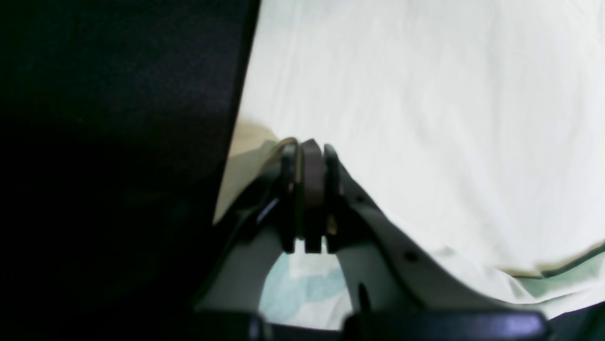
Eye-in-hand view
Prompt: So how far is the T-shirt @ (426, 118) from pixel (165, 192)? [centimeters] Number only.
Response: 15.2

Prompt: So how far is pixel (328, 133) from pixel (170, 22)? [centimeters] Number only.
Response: 8.7

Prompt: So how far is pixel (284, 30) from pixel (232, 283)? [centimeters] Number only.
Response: 11.6

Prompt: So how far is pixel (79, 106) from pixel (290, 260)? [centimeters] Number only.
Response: 11.8

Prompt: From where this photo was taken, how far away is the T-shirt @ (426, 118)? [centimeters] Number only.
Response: 16.1

